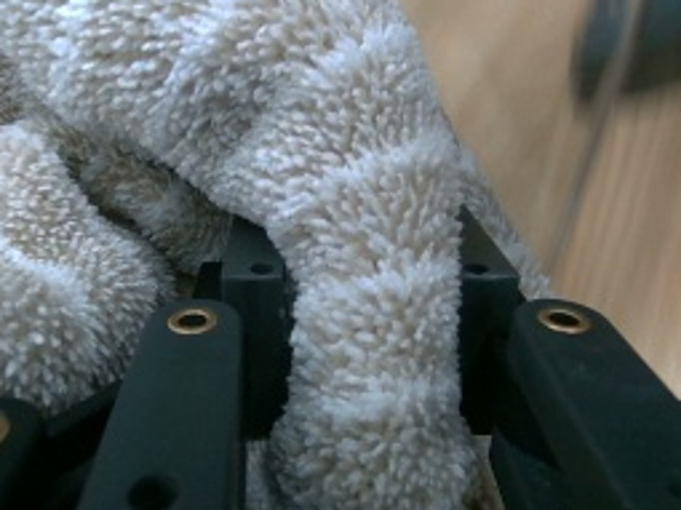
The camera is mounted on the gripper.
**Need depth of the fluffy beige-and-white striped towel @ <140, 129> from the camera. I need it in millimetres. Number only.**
88

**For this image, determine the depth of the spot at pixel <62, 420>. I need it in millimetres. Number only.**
68

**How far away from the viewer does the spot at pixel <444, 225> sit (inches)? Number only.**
3.3

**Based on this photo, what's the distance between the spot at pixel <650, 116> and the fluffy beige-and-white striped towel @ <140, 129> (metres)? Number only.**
0.156

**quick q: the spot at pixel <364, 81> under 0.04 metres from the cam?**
No

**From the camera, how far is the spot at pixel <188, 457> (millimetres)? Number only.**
53

